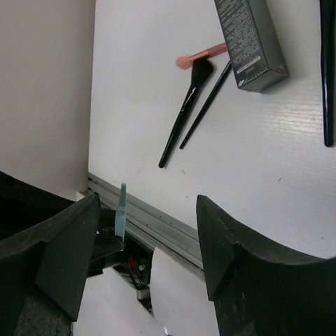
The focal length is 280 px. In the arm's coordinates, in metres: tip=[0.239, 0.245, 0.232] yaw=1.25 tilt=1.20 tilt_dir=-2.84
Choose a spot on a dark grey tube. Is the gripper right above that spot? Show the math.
Dark grey tube: at (249, 42)
Spot straight below the gripper: (332, 184)
Error right in the image ≈ -0.062 m
Error up in the image ≈ 0.149 m
Image right, in the arm's axes = (cos(yaw), sin(yaw)) = (cos(1.25), sin(1.25)) = (0.315, 0.949)
Image up, in the arm's axes = (-sin(yaw), cos(yaw)) = (-0.949, 0.315)
Move = error right × image right + error up × image up = -0.062 × (0.315, 0.949) + 0.149 × (-0.949, 0.315) = (-0.161, -0.012) m
Goal = tip + move = (0.239, 0.245) + (-0.161, -0.012) = (0.078, 0.233) m
Distance to move = √((-0.161)² + (-0.012)²) = 0.161 m
Lined up (within 0.02 m)? 0.161 ≥ 0.02, so no
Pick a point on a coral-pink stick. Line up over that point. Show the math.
Coral-pink stick: at (216, 50)
Spot straight below the gripper: (332, 184)
Error right in the image ≈ -0.142 m
Error up in the image ≈ 0.174 m
Image right, in the arm's axes = (cos(yaw), sin(yaw)) = (cos(1.25), sin(1.25)) = (0.315, 0.949)
Image up, in the arm's axes = (-sin(yaw), cos(yaw)) = (-0.949, 0.315)
Move = error right × image right + error up × image up = -0.142 × (0.315, 0.949) + 0.174 × (-0.949, 0.315) = (-0.210, -0.080) m
Goal = tip + move = (0.239, 0.245) + (-0.210, -0.080) = (0.029, 0.165) m
Distance to move = √((-0.210)² + (-0.080)²) = 0.225 m
Lined up before the move (within 0.02 m)? 0.225 ≥ 0.02, so no
